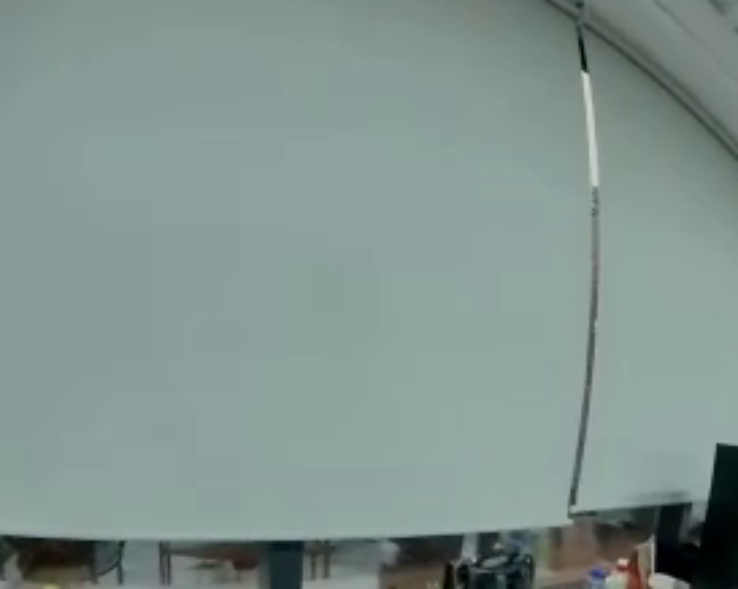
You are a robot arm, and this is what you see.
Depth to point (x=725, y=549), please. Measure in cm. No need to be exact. Looks like 85 cm.
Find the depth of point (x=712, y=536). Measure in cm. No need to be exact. Looks like 90 cm.
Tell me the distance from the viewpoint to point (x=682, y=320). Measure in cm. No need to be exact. About 140 cm from the camera.
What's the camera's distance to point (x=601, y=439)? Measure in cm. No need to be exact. It's roughly 112 cm from the lens.
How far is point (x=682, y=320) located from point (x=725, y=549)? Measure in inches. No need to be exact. The distance is about 34 in.
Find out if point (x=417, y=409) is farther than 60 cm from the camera yep
